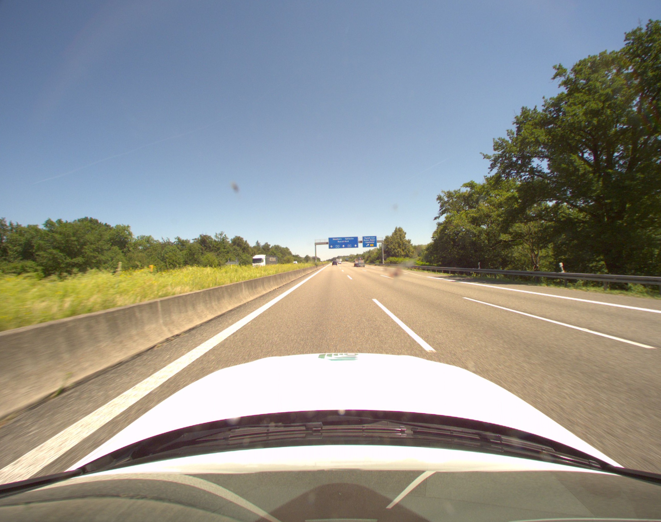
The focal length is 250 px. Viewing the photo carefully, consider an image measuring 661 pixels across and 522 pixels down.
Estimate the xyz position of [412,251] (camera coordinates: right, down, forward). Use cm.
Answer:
(2452, -252, 7836)

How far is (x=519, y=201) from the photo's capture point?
2138 cm

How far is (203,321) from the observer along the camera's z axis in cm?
610

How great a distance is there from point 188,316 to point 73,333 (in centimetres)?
244

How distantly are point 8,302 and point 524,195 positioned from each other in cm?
2517

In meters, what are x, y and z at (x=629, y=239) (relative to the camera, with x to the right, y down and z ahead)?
(16.23, -1.07, 13.62)

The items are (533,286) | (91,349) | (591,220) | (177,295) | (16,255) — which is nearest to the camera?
(91,349)

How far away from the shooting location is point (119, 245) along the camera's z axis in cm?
7540

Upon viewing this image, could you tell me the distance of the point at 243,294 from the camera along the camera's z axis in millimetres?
9306

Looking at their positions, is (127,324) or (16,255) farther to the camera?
(16,255)

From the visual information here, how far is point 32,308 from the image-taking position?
3.24 metres

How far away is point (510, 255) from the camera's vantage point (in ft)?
107

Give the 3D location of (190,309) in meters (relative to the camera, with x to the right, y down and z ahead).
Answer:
(-3.46, 1.17, 5.90)

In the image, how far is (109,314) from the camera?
3.78m

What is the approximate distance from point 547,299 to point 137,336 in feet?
41.1

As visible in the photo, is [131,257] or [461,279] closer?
[461,279]

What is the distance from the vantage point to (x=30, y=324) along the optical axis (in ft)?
10.2

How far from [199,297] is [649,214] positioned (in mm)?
24535

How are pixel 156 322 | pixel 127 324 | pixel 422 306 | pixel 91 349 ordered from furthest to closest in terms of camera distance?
pixel 422 306, pixel 156 322, pixel 127 324, pixel 91 349

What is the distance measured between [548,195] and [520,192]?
668cm

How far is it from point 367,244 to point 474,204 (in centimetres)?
4004

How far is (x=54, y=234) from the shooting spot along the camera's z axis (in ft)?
123

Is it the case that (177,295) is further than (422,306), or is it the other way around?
(422,306)
